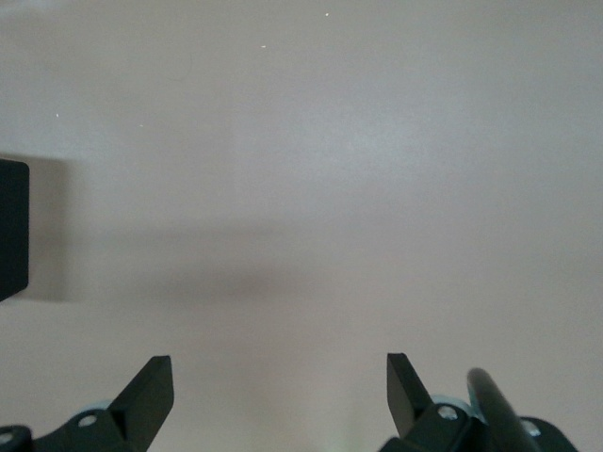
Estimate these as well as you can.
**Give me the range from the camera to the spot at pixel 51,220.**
That's 62.8 cm.

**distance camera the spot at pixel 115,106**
Depth: 60.3 cm.

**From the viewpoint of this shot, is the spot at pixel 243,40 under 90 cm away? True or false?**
true

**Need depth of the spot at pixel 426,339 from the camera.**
It's 65.8 cm away.

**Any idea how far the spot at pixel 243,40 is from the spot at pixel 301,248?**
Approximately 35.6 cm.

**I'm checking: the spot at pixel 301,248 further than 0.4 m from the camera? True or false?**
true

